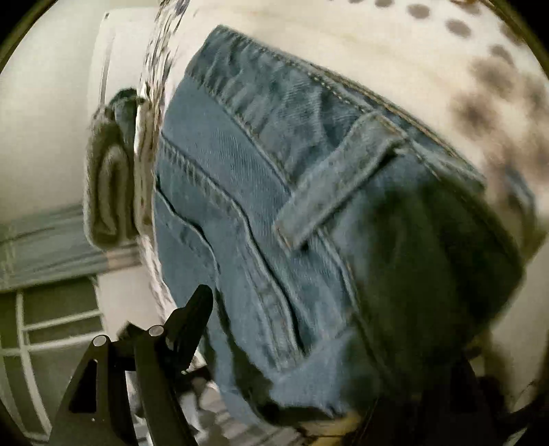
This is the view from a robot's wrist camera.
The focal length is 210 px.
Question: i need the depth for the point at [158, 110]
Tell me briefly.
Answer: I'd estimate 0.242 m.

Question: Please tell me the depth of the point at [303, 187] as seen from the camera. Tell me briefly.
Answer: 0.076 m.

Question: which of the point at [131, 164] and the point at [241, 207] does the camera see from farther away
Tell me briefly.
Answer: The point at [131, 164], it's more distant.

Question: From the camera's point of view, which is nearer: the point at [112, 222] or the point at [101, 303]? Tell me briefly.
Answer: The point at [112, 222] sits closer.

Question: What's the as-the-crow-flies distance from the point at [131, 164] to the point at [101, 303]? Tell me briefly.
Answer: Estimated: 2.008 m.

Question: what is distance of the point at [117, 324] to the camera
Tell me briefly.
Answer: It's 1.469 m away.

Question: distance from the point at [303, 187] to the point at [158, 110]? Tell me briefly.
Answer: That's roughly 0.301 m.

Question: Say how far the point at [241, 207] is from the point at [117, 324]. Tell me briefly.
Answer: About 2.156 m apart.

